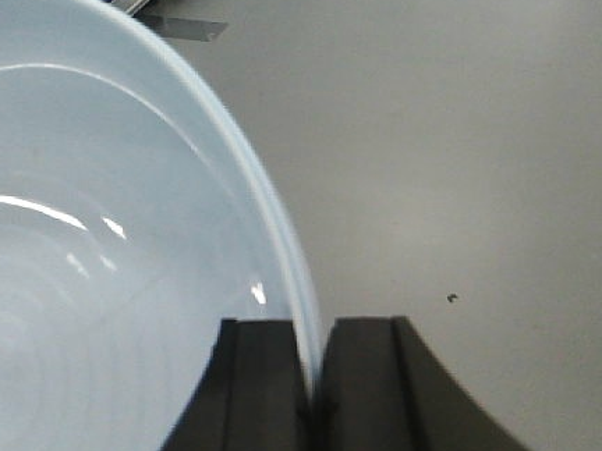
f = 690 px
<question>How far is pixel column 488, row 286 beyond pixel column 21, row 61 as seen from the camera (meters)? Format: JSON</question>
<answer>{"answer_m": 1.27}</answer>
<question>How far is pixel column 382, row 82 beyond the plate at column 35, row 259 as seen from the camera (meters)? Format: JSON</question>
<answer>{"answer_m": 1.80}</answer>
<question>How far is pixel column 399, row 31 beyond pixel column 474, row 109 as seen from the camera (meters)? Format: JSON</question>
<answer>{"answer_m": 0.29}</answer>
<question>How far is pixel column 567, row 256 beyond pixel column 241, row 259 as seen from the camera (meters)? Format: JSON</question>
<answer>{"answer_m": 1.32}</answer>
